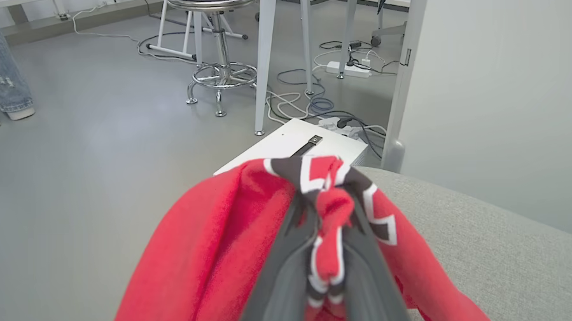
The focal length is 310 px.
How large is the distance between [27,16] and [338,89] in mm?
2206

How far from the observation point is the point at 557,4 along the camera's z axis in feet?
1.33

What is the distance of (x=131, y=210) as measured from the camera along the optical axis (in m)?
0.93

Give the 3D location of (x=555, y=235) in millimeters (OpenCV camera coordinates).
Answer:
(330, 92, 346)

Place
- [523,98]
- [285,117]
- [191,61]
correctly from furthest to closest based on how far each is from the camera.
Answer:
[191,61]
[285,117]
[523,98]

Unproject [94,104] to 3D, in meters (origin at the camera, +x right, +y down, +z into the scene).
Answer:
(-0.856, -0.252, 1.453)

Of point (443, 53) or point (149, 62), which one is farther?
point (149, 62)

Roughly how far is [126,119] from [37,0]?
1.56 m

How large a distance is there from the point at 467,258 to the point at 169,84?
1.58m

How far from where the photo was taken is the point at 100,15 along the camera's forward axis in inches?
94.87

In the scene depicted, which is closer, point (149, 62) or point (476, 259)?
point (476, 259)

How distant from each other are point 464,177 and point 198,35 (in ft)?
4.66

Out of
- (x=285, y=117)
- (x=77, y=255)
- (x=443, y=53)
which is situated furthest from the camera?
(x=285, y=117)

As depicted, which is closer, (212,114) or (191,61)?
(212,114)

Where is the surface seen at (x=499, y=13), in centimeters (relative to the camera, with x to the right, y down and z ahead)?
(33.7, -23.3, 46.0)

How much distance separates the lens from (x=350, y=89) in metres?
1.50

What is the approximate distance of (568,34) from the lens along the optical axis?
0.41 m

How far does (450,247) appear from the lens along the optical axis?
1.089 ft

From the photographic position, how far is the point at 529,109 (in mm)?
495

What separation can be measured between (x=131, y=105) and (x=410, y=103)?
123.7cm

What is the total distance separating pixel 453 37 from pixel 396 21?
7.254 ft

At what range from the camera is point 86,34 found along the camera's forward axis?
232.6 cm

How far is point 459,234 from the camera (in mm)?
348
